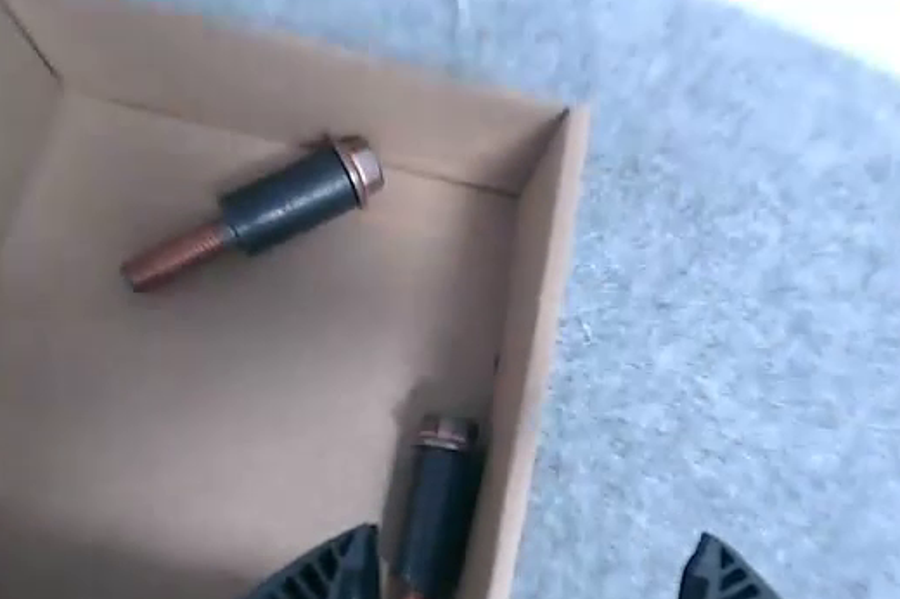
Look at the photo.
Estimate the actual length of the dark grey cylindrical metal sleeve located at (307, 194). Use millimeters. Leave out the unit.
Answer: 34
